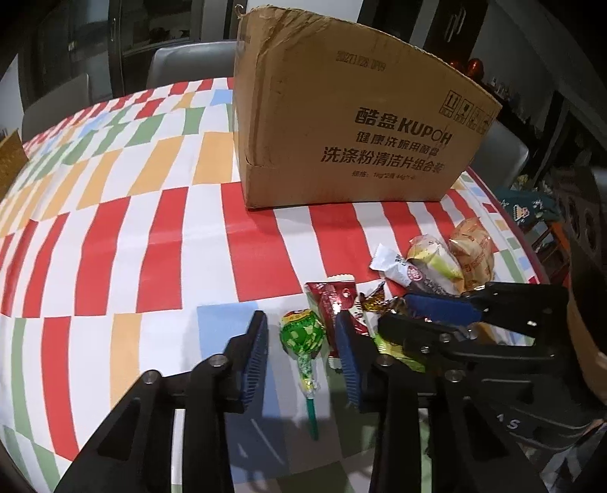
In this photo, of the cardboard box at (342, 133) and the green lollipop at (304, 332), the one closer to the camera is the green lollipop.
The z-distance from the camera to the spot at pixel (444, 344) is 3.4 in.
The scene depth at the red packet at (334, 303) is 5.3 in.
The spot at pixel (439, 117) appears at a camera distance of 5.4 in.
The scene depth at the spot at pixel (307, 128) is 5.1 in.
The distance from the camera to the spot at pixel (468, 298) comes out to 4.7 in.
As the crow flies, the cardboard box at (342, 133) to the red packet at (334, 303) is 4.4 in.
